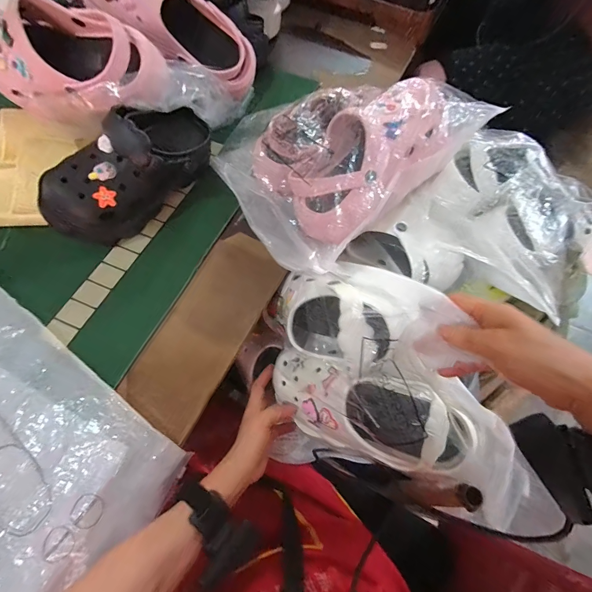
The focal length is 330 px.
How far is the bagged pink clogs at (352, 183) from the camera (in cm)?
46.7
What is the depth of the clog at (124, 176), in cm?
44.1
